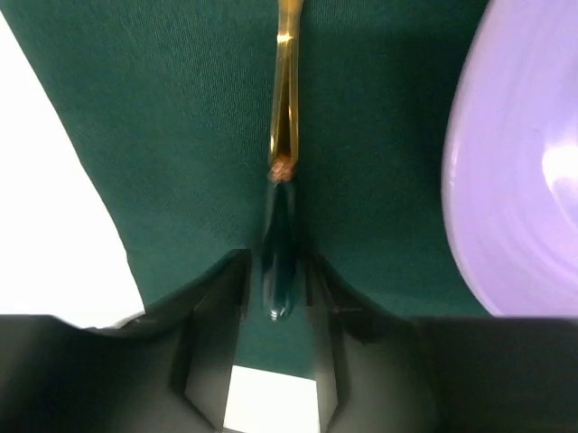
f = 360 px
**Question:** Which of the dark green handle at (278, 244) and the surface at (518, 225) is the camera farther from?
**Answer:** the dark green handle at (278, 244)

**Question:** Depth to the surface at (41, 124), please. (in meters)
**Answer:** around 0.144 metres

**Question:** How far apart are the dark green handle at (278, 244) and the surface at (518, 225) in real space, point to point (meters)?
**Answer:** around 0.082 metres

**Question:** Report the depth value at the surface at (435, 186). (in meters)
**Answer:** around 0.119 metres

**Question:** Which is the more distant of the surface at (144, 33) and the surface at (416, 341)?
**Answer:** the surface at (144, 33)

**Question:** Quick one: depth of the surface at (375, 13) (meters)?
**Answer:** around 0.089 metres

